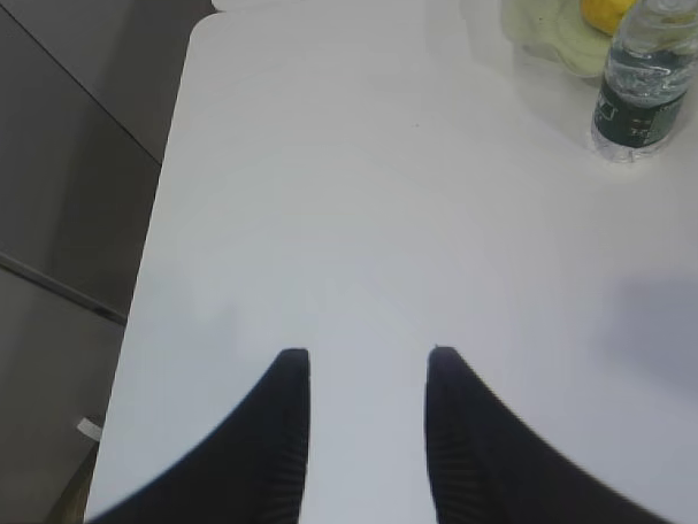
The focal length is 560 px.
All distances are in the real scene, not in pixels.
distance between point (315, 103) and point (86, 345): 0.799 metres
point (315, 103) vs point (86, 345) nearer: point (315, 103)
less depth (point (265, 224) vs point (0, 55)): point (265, 224)
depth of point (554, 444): 0.402 metres
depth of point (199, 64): 0.643 metres
